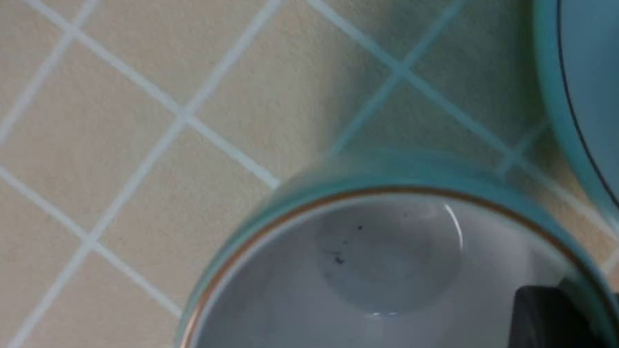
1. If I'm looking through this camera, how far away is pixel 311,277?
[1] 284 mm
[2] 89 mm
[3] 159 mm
[3]
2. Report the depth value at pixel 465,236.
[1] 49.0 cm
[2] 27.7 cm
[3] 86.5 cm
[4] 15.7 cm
[4]
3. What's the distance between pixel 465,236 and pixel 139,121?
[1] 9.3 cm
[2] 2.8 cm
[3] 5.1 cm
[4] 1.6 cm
[1]
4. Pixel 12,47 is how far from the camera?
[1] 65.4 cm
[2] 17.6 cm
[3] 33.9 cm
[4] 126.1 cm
[2]
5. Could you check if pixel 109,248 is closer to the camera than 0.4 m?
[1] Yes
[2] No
[1]
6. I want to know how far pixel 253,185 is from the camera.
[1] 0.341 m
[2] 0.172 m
[2]
